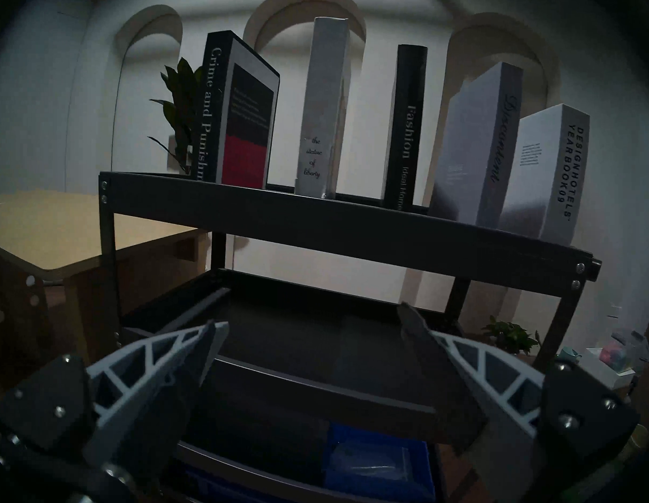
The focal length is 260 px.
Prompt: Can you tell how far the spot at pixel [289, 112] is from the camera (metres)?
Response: 1.76 metres.

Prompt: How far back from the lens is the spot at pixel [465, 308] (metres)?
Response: It's roughly 1.87 metres from the lens.

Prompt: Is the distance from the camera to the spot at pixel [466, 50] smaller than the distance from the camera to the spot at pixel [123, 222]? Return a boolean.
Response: false

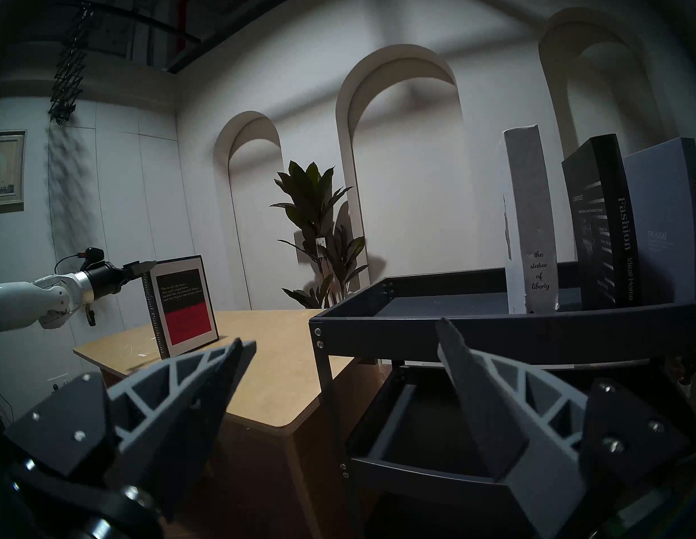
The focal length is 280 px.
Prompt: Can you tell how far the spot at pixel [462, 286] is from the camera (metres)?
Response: 0.64 metres.

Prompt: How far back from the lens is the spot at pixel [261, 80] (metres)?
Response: It's roughly 2.01 metres from the lens.

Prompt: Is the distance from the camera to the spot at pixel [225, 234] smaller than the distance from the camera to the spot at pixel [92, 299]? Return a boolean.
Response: false

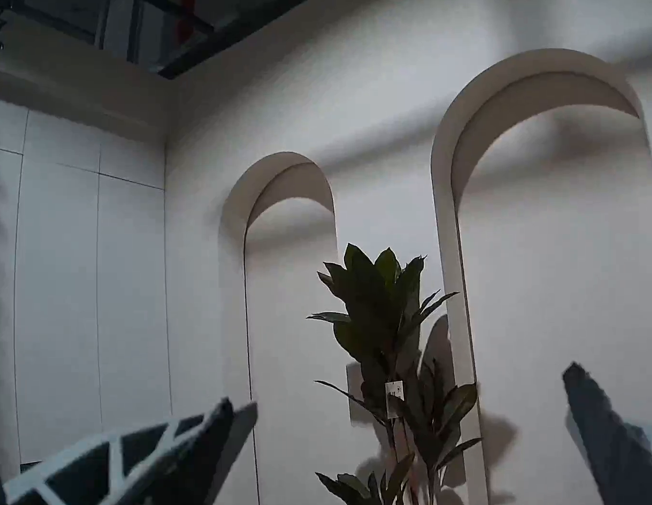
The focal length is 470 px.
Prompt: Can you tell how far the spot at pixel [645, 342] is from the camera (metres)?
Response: 1.40 metres.

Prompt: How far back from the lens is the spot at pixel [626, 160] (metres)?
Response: It's roughly 1.52 metres from the lens.

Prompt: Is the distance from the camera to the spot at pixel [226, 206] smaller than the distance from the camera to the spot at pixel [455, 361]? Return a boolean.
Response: false

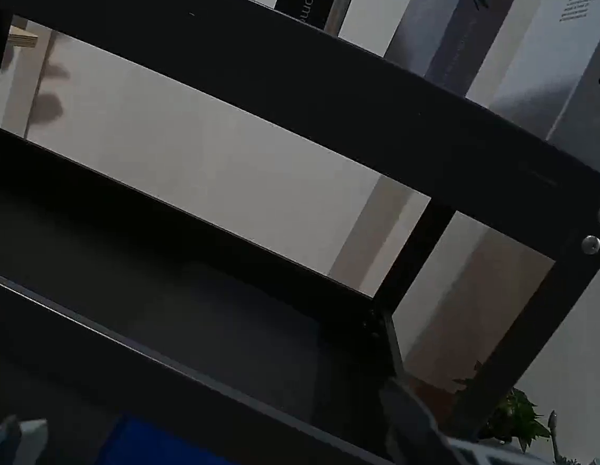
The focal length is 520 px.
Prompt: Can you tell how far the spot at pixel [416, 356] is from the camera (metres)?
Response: 2.08 metres.

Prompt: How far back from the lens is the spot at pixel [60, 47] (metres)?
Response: It's roughly 1.83 metres from the lens.

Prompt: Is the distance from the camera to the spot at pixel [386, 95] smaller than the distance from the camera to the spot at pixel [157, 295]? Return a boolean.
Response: true

